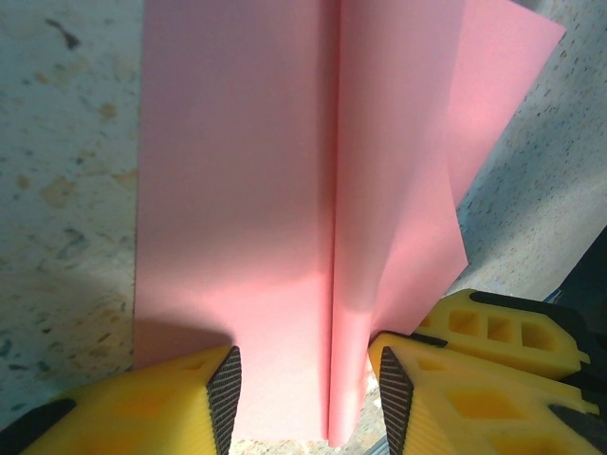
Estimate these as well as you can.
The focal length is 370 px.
Give me the range from the camera to the surface at <532, 344>. Give it in mm. A rough figure will do. Digits only.
=> 128
Need the farther of the surface at <549, 352> and the surface at <470, 374> from the camera.
=> surface at <549, 352>
How far away from the viewer does the surface at <516, 355> sit? Give it in mm. A rough figure will do. Digits only.
=> 119
What's the distance between the surface at <564, 210> and the surface at <516, 355>? Give it in mm. A rough figure will do. Digits only.
=> 195
Of the surface at <564, 210> and the surface at <344, 123>, which sits deeper in the scene?
=> surface at <564, 210>
What's the straight distance from the surface at <470, 374> over to the surface at <489, 58>? Give it in mm. A rough figure will do. Digits only.
=> 72
Please report the distance between the lens and the surface at <489, 58>. Give it in mm. A rough figure will do. Digits only.
=> 87
